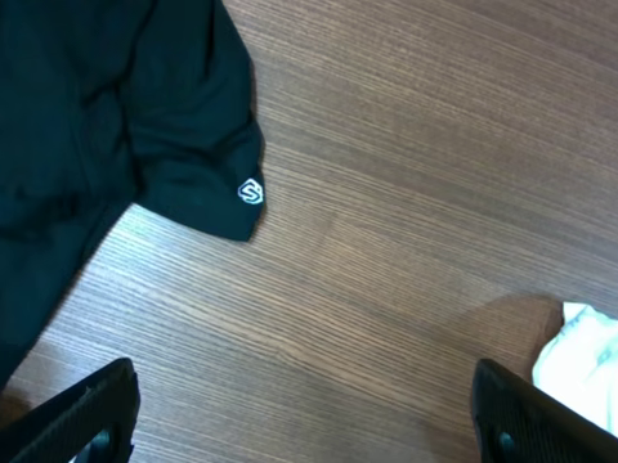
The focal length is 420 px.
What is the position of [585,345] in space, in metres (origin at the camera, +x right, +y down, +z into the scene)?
(0.190, 0.079, 0.285)

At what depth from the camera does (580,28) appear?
308 mm

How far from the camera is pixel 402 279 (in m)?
0.278

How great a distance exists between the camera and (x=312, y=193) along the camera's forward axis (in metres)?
0.277

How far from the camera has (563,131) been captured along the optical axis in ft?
0.983

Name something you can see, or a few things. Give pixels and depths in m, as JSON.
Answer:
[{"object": "black garment", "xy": [25, 129], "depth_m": 0.238}]

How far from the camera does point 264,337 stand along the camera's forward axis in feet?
0.870

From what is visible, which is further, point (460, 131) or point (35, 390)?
point (460, 131)

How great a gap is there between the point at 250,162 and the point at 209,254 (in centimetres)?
6.4

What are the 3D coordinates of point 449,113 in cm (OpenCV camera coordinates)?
(9.9, -8.2, 29.2)

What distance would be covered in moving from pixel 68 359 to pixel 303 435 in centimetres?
15.2

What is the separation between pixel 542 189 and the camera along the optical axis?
0.294m

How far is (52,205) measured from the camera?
23.6 cm

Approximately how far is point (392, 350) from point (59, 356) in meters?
0.207

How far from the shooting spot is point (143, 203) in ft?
0.861

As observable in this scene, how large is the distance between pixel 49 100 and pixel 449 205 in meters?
0.258
